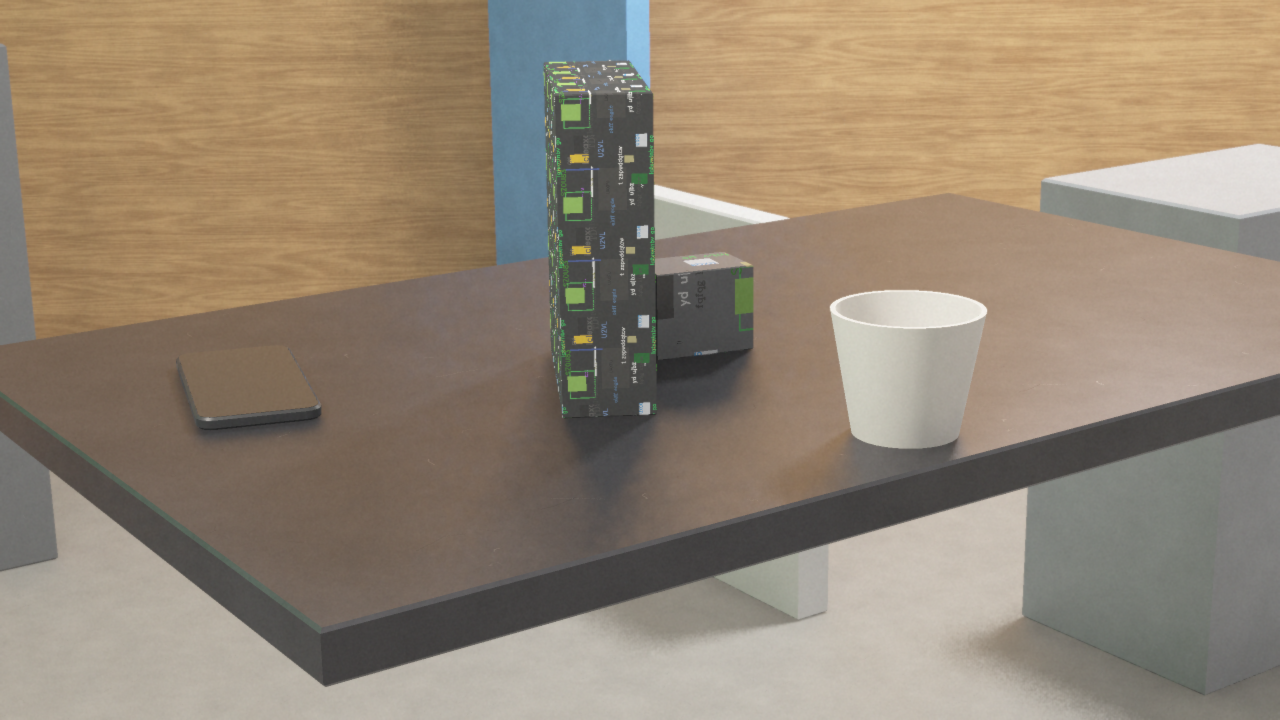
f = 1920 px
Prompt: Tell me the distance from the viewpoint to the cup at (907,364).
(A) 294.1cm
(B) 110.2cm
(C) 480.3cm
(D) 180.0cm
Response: B

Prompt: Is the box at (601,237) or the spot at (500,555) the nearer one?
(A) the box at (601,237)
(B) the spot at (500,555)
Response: B

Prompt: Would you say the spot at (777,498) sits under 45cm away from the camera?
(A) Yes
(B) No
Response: B

